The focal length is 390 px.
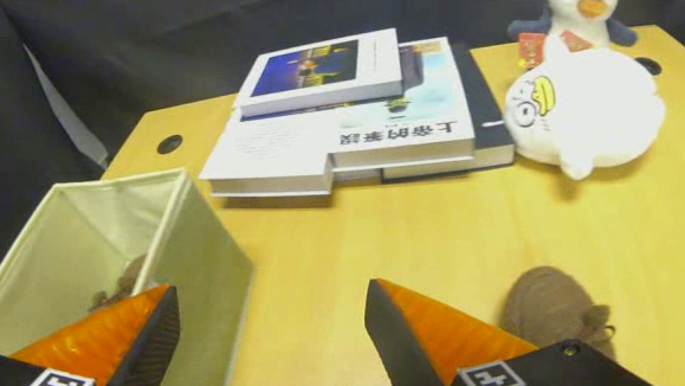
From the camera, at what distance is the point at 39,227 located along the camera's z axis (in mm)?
322

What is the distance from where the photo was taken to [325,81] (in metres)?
0.492

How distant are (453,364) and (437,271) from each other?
0.288 metres

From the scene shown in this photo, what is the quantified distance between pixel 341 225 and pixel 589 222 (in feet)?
0.918

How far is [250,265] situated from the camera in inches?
16.30

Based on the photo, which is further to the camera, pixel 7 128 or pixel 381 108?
pixel 7 128

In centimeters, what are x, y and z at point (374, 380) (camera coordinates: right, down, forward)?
(3.6, 19.1, 30.7)

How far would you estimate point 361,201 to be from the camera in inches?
17.92

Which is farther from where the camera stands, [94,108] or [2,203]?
[94,108]

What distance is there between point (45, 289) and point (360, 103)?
44.9 cm

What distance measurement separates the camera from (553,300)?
257 mm

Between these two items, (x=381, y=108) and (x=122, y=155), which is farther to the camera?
(x=122, y=155)

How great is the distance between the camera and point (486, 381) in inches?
3.09

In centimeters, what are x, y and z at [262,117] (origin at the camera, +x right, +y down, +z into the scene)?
(-10.9, -11.7, 51.2)

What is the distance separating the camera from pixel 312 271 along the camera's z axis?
40.8cm

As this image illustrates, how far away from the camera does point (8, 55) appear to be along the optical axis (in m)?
0.655

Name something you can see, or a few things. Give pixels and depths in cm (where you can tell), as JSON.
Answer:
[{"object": "brown lace-up shoe", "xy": [549, 308]}, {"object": "wooden table", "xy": [448, 220], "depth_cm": 40.8}, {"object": "plush penguin", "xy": [579, 0], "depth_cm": 35.4}, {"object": "white plush toy", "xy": [586, 113], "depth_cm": 34.4}, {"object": "storage box", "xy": [108, 272], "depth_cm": 40.8}]

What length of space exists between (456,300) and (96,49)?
36.90 inches
